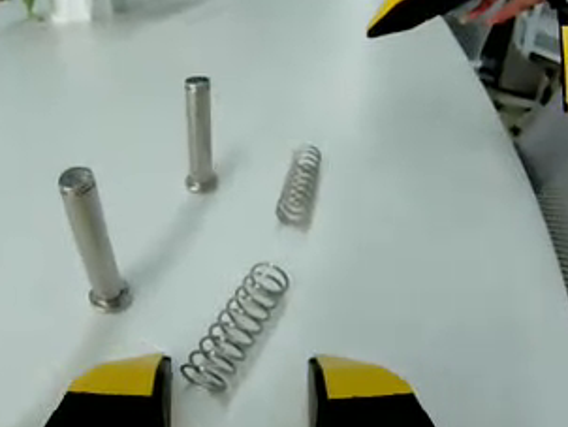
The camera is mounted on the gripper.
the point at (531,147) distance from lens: 26.5 cm
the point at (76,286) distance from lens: 14.3 cm
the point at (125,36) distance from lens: 43.4 cm
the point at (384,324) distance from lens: 14.6 cm
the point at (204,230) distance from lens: 17.8 cm
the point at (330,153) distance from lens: 23.9 cm
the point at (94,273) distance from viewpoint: 12.7 cm
